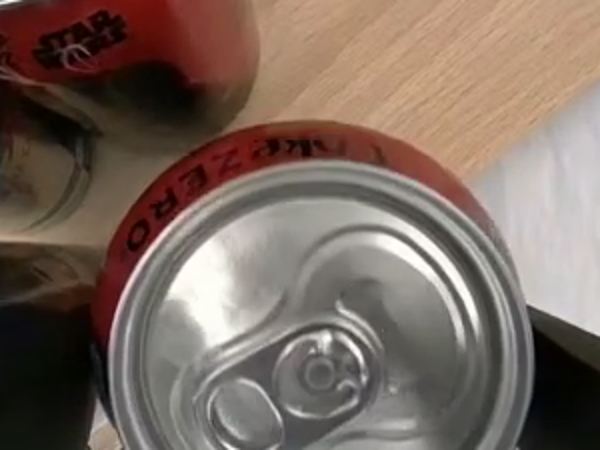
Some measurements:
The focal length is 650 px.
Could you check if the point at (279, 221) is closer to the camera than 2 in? nope
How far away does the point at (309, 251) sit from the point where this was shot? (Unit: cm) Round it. Approximately 8 cm.
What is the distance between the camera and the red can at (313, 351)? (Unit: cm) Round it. It's about 8 cm away.
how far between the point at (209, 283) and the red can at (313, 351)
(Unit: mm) I get 16 mm.
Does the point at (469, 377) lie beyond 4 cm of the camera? yep
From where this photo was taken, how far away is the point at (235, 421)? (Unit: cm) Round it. I'd say 8 cm.
